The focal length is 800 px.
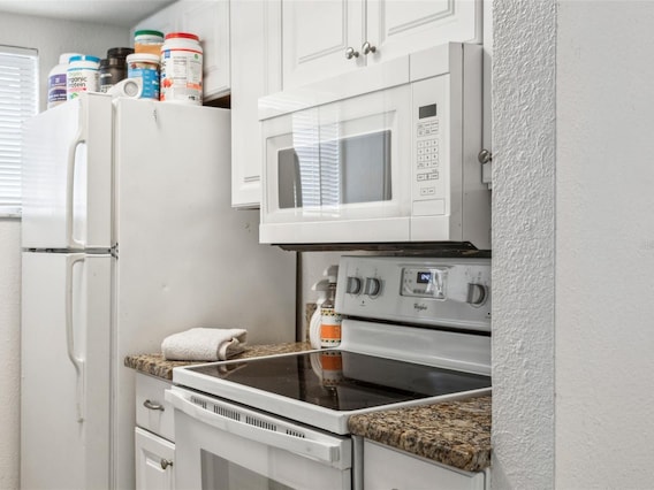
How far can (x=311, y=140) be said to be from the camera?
2.15 meters

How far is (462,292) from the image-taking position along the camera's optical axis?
79.8 inches

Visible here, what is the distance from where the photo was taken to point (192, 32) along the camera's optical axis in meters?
2.79

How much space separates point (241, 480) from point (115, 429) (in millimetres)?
820

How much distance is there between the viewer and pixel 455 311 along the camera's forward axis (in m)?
2.04

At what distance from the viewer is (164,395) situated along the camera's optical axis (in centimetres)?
230

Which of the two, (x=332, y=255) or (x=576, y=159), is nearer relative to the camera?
(x=576, y=159)

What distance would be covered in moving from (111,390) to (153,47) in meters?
1.19

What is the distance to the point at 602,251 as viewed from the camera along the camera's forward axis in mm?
1154

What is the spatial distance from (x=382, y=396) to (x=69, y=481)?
1366 mm

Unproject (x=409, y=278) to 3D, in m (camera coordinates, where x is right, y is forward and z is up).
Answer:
(0.22, 2.17, -0.09)

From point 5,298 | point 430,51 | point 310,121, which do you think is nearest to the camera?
point 430,51

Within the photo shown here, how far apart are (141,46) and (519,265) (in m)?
1.96

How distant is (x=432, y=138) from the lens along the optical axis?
5.88ft

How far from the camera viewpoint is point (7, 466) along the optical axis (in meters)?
3.13

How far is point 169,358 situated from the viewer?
236 cm

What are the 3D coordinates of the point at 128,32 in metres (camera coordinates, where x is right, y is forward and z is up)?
(-0.84, 3.39, 0.90)

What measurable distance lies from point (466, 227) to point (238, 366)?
773mm

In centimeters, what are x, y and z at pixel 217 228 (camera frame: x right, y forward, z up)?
(-37, 268, 6)

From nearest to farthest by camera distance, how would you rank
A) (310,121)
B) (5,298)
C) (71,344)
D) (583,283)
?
(583,283) < (310,121) < (71,344) < (5,298)

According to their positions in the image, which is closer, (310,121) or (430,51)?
(430,51)

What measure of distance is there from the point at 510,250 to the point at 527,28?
1.13 feet
